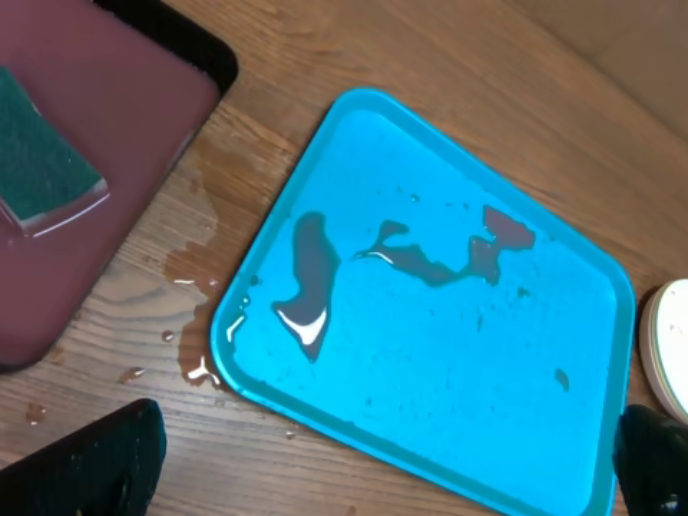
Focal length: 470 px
fingertip move to the sponge at (16, 144)	0.227 m to the left; 0.012 m up; 0.211 m forward.
L/R of the tray at (146, 86) w.r.t. gripper	Left.
approach-axis distance from fingertips to the tray at (146, 86)	0.304 m.
